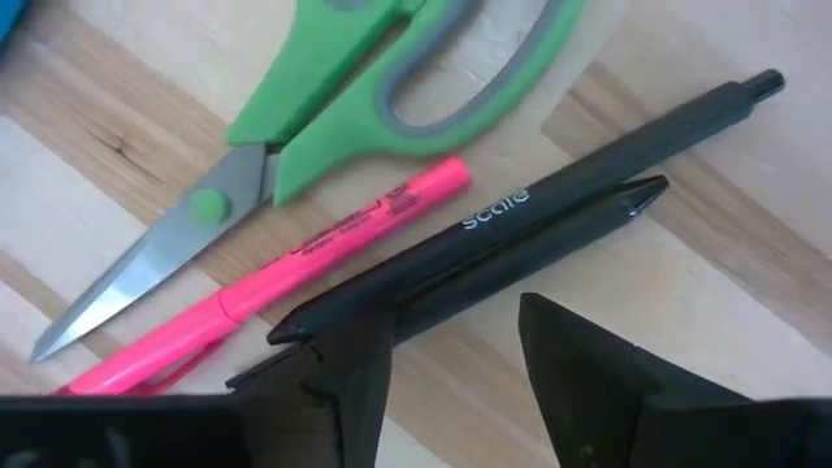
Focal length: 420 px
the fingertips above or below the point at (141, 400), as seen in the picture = above
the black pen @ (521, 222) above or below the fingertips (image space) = above
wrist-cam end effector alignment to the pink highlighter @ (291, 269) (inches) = 1.7 left, 0.3 up
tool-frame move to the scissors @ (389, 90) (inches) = 0.7 left, 2.1 up, 0.7 forward
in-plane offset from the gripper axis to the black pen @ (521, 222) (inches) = 0.6 right, 0.8 up
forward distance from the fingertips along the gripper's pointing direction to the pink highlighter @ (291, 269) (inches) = 0.3
